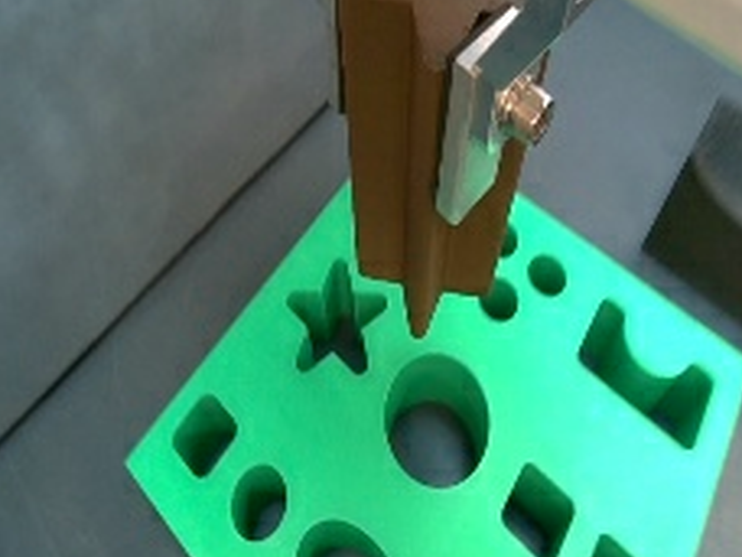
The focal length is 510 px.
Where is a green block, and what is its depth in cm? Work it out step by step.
Pixel: (600, 418)
Endpoints: (161, 420), (733, 420)
Size in pixels = 733 - 161 = 572 px
Real size: about 28.8 cm
Depth = focal length * real size / size in pixels = 510 * 28.8 / 572 = 25.7 cm
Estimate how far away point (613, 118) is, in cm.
41.1
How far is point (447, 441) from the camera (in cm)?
29.7
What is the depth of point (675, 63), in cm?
43.8
